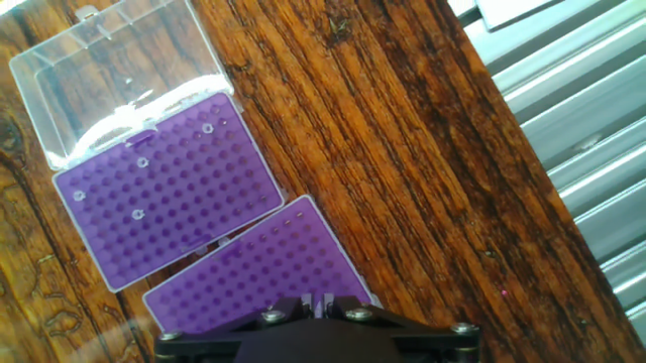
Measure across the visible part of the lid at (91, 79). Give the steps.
True size ≈ 13.6 cm
Opposite edges: (27, 109), (202, 30)
Size in pixels = sqrt((202 - 27)^2 + (109 - 30)^2) = 192 px
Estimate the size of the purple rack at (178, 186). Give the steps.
True size ≈ 12.6 cm
Opposite edges: (81, 235), (256, 146)
Size in pixels = sqrt((256 - 81)^2 + (235 - 146)^2) = 196 px
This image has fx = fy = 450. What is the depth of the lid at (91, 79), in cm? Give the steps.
Distance from the camera = focal length * true size / size in pixels = 450 * 13.6 / 192 = 31.9 cm
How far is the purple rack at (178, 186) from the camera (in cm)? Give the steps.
Distance from the camera = focal length * true size / size in pixels = 450 * 12.6 / 196 = 28.9 cm
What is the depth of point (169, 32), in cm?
33.2
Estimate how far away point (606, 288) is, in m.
0.340
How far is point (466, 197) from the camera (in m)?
0.337
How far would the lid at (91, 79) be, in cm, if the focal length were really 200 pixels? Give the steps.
Distance from the camera = focal length * true size / size in pixels = 200 * 13.6 / 192 = 14.2 cm
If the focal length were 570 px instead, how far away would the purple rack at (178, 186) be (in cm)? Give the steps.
Distance from the camera = focal length * true size / size in pixels = 570 * 12.6 / 196 = 36.6 cm
